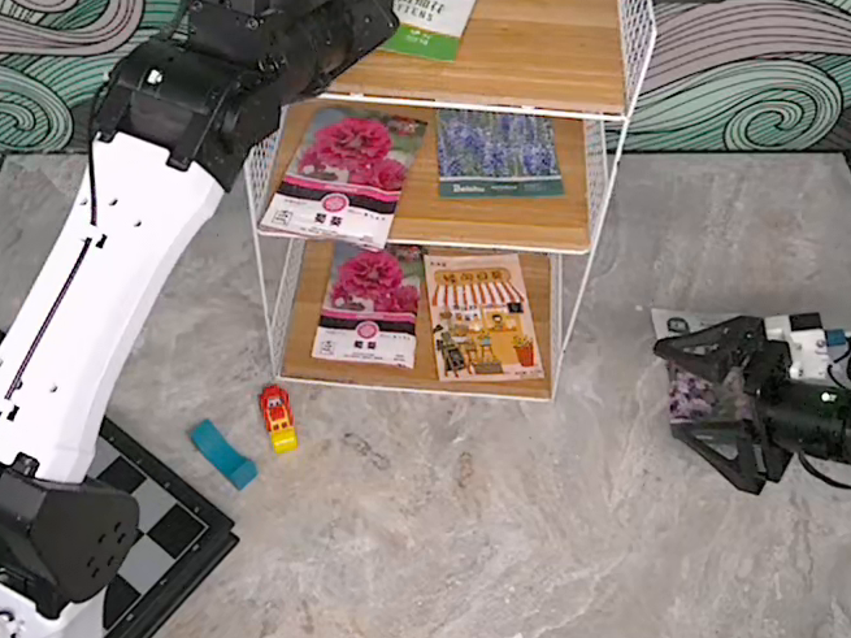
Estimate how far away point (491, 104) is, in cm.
70.7
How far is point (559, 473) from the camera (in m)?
0.95
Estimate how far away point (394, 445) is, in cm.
97.8
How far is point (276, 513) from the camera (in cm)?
92.9
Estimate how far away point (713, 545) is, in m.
0.91
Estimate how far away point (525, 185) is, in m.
0.86
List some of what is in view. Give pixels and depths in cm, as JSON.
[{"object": "red yellow toy car", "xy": [276, 403], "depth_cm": 97.8}, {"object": "teal toy block", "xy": [203, 433], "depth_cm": 97.7}]
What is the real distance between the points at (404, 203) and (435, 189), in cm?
3.4
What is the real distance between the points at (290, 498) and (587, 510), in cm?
29.4
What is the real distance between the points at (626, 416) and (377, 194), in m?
0.38
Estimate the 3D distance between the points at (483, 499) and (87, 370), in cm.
55.5
